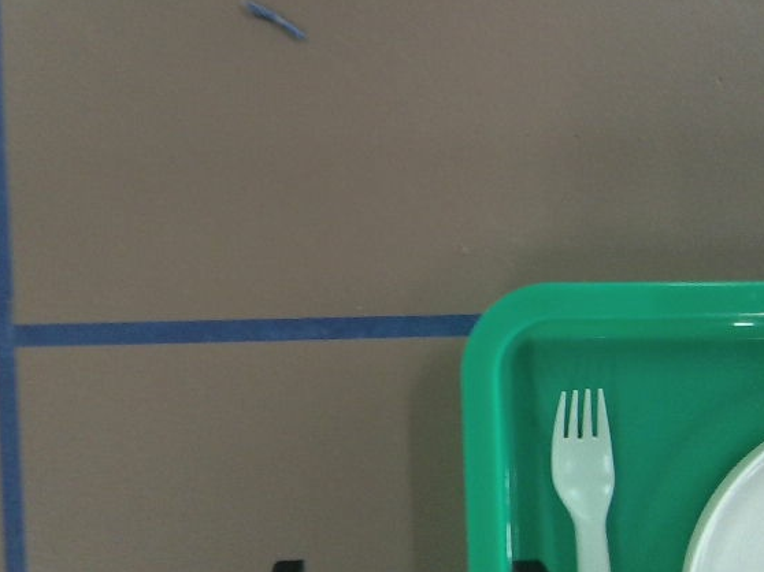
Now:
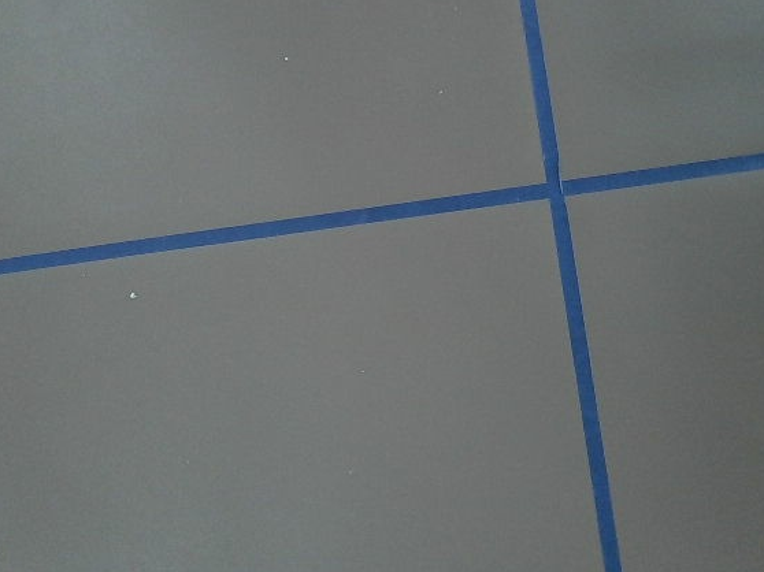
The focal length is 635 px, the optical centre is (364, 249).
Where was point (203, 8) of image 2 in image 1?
out of view
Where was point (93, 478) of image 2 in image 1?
out of view
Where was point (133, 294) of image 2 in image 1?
out of view
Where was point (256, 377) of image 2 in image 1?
out of view
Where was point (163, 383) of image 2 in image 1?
out of view
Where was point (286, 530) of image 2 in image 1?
out of view
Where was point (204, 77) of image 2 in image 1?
out of view
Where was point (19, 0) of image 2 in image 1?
out of view
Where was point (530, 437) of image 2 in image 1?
out of view
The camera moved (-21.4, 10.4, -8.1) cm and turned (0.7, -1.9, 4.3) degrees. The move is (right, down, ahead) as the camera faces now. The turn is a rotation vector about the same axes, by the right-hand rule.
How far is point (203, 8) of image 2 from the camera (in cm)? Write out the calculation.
Same point in image 1: out of view, so can't triangulate
Depth by eye ~ 42.6 cm
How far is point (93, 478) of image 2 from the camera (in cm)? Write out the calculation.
Same point in image 1: out of view, so can't triangulate
Depth by eye ~ 41.7 cm
